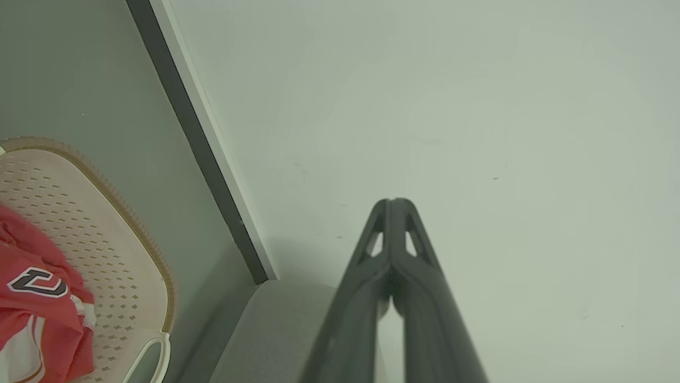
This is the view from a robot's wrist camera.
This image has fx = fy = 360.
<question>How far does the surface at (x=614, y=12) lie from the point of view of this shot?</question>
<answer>Estimated at 47.3 cm.</answer>
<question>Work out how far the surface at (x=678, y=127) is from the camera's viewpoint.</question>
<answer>Estimated at 51.1 cm.</answer>
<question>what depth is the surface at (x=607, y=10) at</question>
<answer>The surface at (x=607, y=10) sits about 47.5 cm away.</answer>
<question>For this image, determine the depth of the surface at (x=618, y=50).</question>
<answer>49.3 cm from the camera.</answer>
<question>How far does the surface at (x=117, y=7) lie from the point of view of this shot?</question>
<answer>Somewhere near 58.4 cm.</answer>
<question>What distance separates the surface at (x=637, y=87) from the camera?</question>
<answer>Roughly 50.6 cm from the viewpoint.</answer>
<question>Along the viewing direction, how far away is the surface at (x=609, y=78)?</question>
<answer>The depth is 51.5 cm.</answer>
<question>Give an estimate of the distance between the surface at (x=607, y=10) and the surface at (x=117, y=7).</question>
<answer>About 73.6 cm.</answer>
